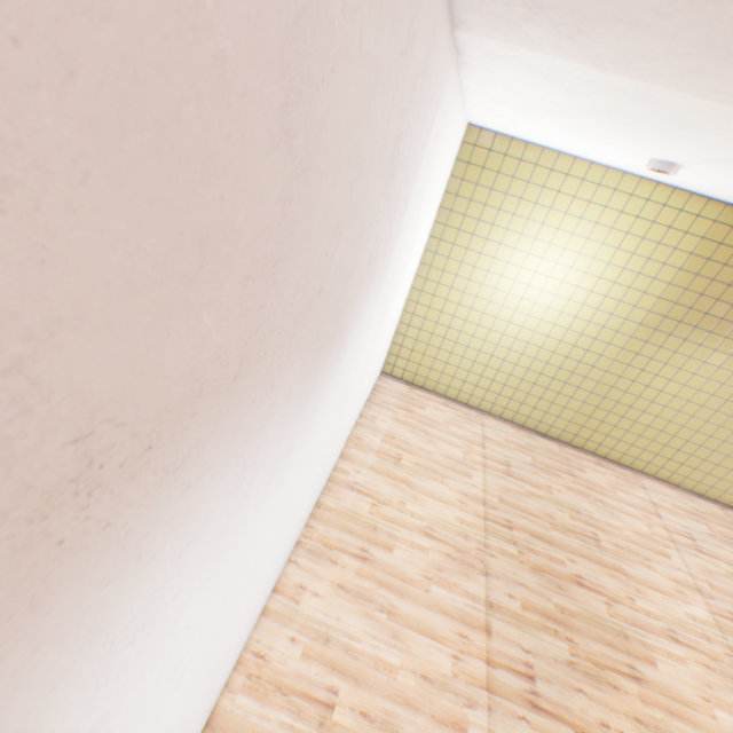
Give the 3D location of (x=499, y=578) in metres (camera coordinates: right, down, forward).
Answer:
(1.56, 2.48, 4.27)

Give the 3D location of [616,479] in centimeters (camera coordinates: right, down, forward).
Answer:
(449, 202, 658)

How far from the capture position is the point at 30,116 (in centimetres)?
35

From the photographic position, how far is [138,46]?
0.42 meters

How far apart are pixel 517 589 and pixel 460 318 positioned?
164 inches

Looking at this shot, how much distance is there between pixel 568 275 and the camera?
584 centimetres

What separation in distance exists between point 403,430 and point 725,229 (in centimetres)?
537

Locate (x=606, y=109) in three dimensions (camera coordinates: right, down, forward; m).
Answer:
(1.66, -1.78, 2.53)

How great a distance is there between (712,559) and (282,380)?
24.5ft

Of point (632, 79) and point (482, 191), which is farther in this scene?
point (482, 191)

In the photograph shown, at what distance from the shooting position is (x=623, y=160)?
169 inches

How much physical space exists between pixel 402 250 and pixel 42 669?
340cm

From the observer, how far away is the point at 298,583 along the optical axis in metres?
3.63

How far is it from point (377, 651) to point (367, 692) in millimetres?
316

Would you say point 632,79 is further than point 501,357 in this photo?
No

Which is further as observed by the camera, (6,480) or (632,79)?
(632,79)

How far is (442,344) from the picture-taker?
690 centimetres

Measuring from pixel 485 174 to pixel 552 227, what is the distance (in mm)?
1309

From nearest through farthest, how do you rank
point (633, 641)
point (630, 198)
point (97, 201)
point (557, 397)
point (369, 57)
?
1. point (97, 201)
2. point (369, 57)
3. point (633, 641)
4. point (630, 198)
5. point (557, 397)

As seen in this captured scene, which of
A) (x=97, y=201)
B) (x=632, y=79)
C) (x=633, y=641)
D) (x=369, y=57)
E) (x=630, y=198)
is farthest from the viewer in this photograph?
(x=630, y=198)

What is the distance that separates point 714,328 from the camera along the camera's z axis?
222 inches

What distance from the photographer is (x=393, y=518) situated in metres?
4.58

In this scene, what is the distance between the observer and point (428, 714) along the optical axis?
305 centimetres
